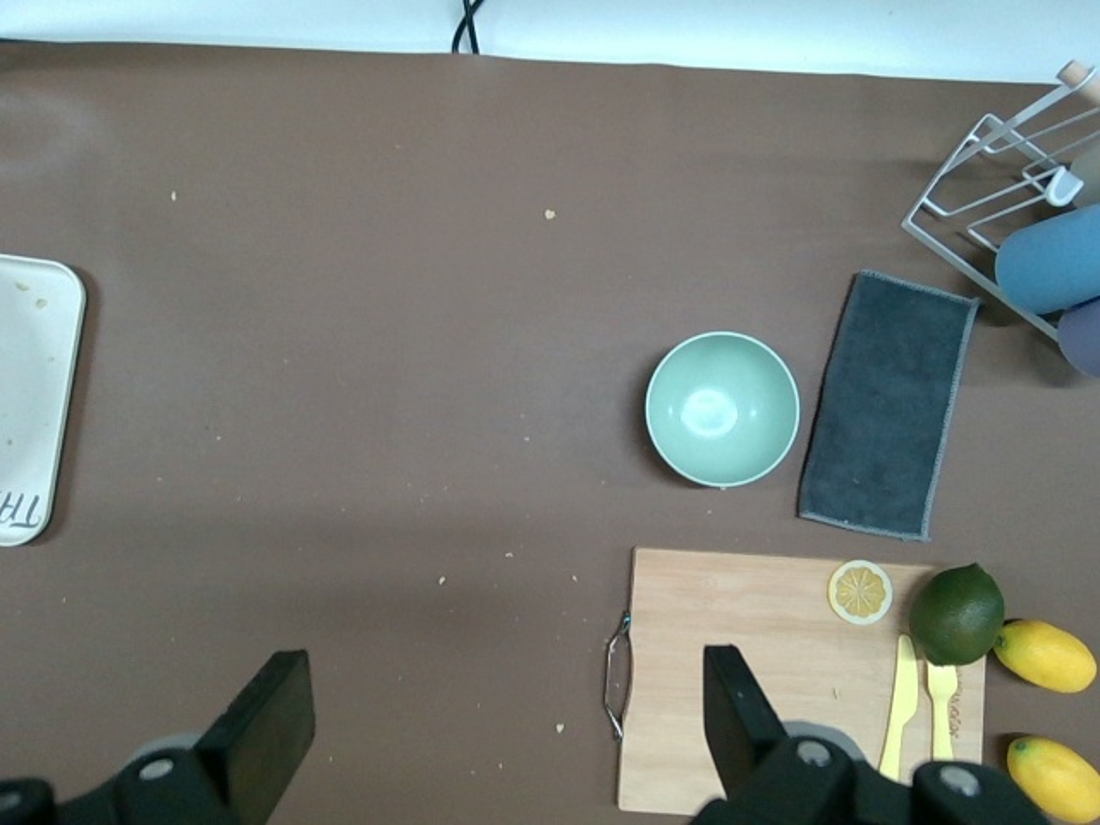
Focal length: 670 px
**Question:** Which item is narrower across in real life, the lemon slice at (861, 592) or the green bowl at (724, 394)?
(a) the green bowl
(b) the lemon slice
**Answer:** (b)

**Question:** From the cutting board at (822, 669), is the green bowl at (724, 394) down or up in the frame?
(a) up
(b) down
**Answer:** (a)

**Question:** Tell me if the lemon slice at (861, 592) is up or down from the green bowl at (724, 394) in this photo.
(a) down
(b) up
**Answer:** (a)

